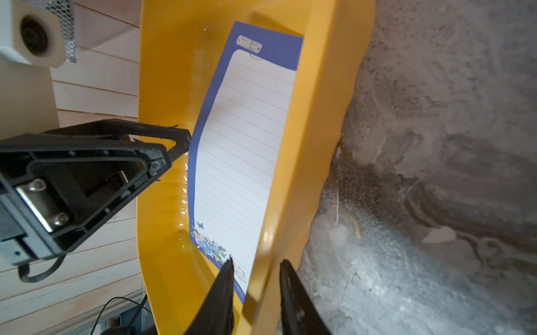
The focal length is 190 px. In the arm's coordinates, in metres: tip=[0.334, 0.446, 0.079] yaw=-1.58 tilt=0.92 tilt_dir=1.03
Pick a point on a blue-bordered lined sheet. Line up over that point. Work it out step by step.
Blue-bordered lined sheet: at (235, 143)
Going straight down, the gripper lands at: (259, 271)
Error right in the picture ≈ -0.076 m
Error up in the picture ≈ 0.065 m
Picture right, in the arm's axes = (cos(yaw), sin(yaw)) = (cos(-1.58), sin(-1.58)) = (-0.009, -1.000)
Picture up, in the arm's axes = (-sin(yaw), cos(yaw)) = (1.000, -0.009)
Move = error right × picture right + error up × picture up = -0.076 × (-0.009, -1.000) + 0.065 × (1.000, -0.009) = (0.066, 0.075) m
New position = tip + move = (0.334, 0.446) + (0.066, 0.075) = (0.400, 0.521) m
Distance to move = √(0.066² + 0.075²) = 0.100 m
Already lined up (within 0.02 m)? 0.100 ≥ 0.02, so no
